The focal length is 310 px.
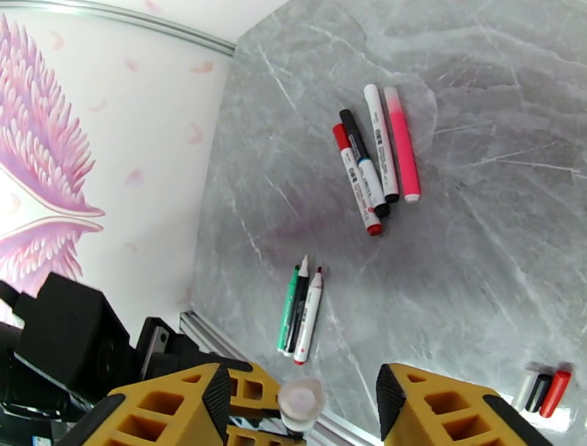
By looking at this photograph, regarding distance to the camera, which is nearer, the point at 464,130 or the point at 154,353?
the point at 154,353

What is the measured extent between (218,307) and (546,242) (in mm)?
556

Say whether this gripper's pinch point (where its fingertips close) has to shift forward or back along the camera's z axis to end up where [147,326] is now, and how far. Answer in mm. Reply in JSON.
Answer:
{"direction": "forward", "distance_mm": 76}

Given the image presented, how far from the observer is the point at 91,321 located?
87mm

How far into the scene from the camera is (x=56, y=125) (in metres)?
0.507

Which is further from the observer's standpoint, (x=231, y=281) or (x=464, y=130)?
(x=231, y=281)

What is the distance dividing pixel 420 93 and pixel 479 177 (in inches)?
4.54

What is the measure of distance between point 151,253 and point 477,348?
70.0cm

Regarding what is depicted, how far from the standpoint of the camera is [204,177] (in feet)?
2.485

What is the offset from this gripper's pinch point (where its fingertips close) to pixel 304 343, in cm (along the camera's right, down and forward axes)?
(0.1, 9.9, 27.7)

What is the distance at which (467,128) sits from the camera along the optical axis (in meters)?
0.248

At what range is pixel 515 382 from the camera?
18.0 cm

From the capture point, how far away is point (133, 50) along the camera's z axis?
1.941 ft

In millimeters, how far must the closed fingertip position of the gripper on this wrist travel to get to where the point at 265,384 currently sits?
67

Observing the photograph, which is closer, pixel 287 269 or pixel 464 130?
pixel 464 130

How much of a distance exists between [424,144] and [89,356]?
310 mm

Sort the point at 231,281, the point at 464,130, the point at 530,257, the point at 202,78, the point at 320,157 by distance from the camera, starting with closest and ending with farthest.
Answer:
1. the point at 530,257
2. the point at 464,130
3. the point at 320,157
4. the point at 231,281
5. the point at 202,78

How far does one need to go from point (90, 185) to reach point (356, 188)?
603mm

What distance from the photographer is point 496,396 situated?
0.058 m

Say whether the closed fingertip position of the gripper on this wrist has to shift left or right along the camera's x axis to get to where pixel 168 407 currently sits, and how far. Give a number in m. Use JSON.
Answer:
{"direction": "left", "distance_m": 0.040}

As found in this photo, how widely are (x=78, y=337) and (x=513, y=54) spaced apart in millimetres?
367

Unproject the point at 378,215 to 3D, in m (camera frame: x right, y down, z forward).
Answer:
(0.077, -0.009, 0.310)

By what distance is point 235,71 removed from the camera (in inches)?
26.51

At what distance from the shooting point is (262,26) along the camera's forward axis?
611 millimetres

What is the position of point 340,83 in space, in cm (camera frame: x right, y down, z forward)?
(5.3, -19.0, 38.8)

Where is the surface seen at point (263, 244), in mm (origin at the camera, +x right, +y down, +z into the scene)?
(-59, 31, 479)

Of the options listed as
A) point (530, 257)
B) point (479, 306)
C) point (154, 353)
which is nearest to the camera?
point (154, 353)
